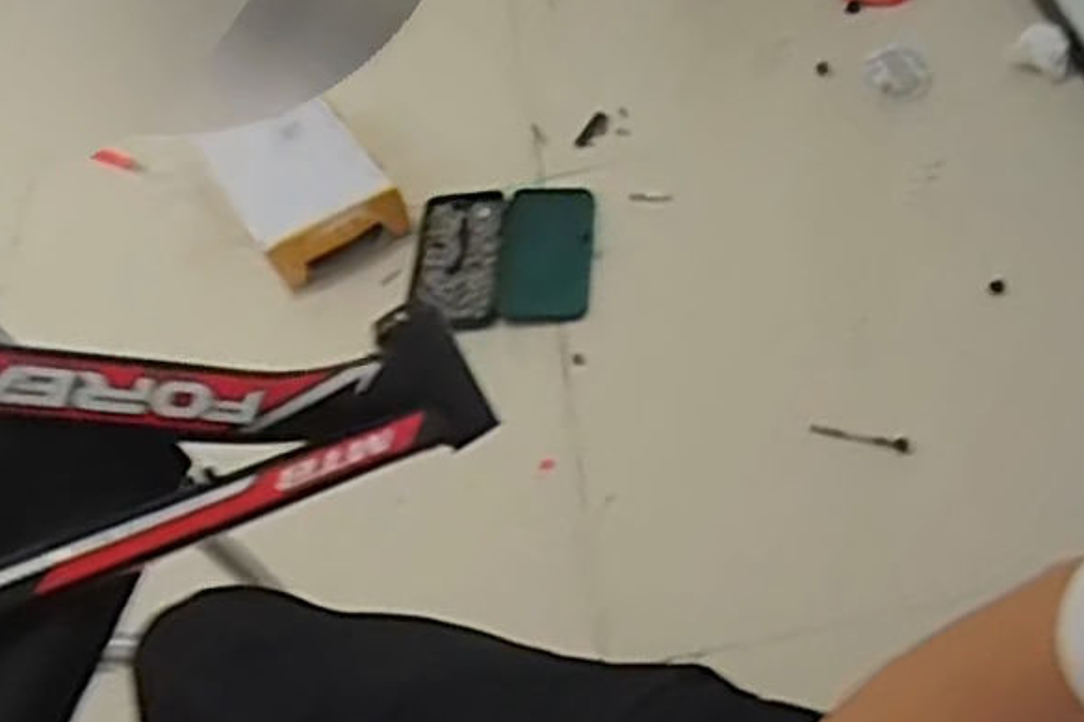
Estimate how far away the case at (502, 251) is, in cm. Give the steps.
Edge pixels: (413, 257), (595, 257)
Real span: about 24.8 cm
Apparent span = 595 - 413 = 182 px
Focal length: about 1170 px
Distance from the camera = focal length * real span / apparent span = 1170 * 24.8 / 182 = 159.4 cm
